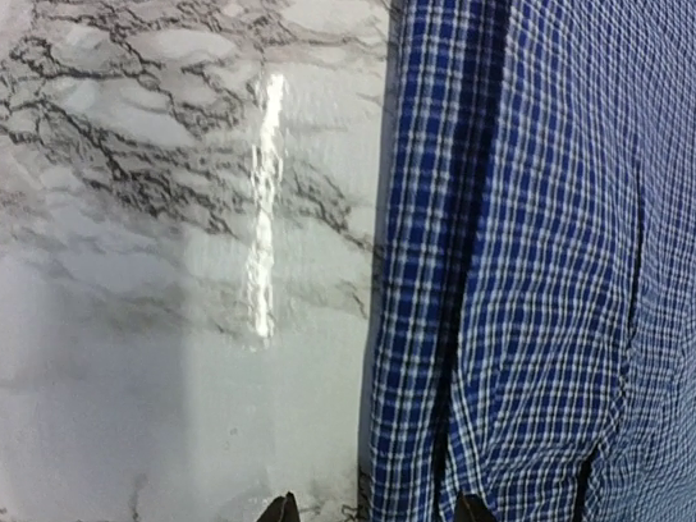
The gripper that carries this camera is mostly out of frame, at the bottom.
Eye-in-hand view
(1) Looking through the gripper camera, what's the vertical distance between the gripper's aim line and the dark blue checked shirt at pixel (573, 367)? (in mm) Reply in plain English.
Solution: The vertical component of the dark blue checked shirt's offset from the gripper axis, in the wrist image, is 8 mm up.
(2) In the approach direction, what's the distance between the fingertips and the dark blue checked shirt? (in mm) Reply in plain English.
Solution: Measured along the approach axis, the fingertips are short of the dark blue checked shirt by 49 mm.
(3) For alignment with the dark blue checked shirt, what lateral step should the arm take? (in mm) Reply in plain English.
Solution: In the left-right direction, the dark blue checked shirt is displaced from the claw by 67 mm right.
